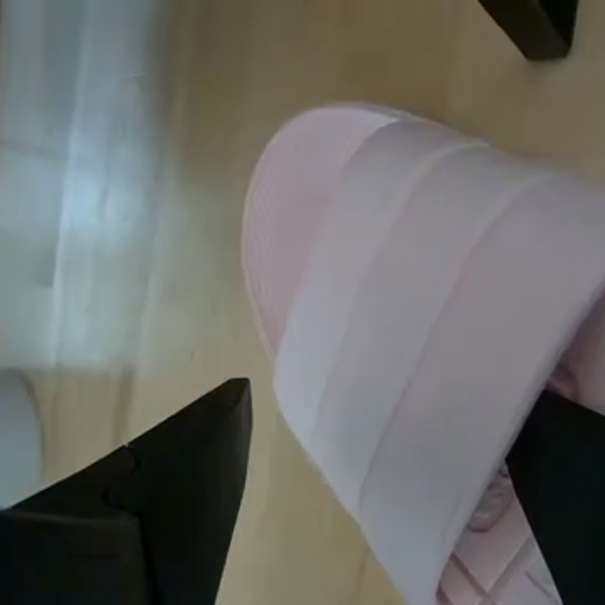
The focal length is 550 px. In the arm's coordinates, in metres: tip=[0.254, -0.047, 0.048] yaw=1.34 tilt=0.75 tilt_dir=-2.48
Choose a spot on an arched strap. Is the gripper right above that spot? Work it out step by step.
Arched strap: pixel (442, 320)
Where the gripper would land: (484, 385)
Error right in the image ≈ 0.018 m (measured in the arm's xy plane; from this camera angle, the point appears left of the landing spot)
Error up in the image ≈ 0.016 m
Image right, in the arm's axes = (cos(yaw), sin(yaw)) = (cos(1.34), sin(1.34)) = (0.229, 0.973)
Image up, in the arm's axes = (-sin(yaw), cos(yaw)) = (-0.973, 0.229)
Move = error right × image right + error up × image up = 0.018 × (0.229, 0.973) + 0.016 × (-0.973, 0.229) = (-0.011, 0.021) m
Target = tip + move = (0.254, -0.047) + (-0.011, 0.021) = (0.243, -0.026) m
Length of the move = √((-0.011)² + 0.021²) = 0.024 m
Lined up (within 0.02 m)? 0.024 ≥ 0.02, so no
